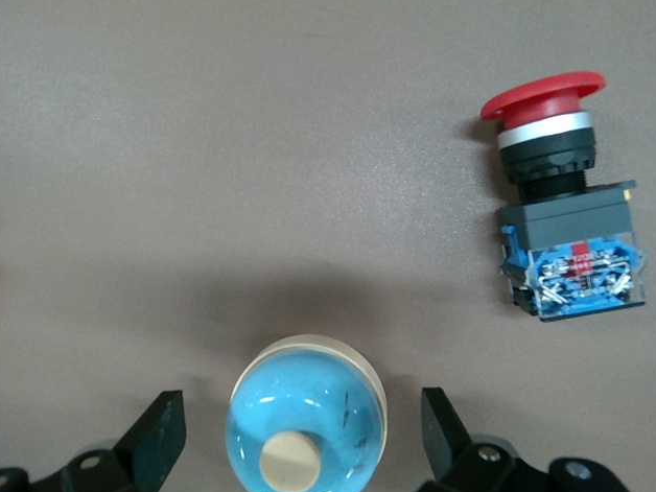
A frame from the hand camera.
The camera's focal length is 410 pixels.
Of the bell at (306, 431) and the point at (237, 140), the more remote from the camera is the point at (237, 140).
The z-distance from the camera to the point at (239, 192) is 17.0 cm.
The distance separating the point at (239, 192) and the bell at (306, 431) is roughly 9.7 cm.
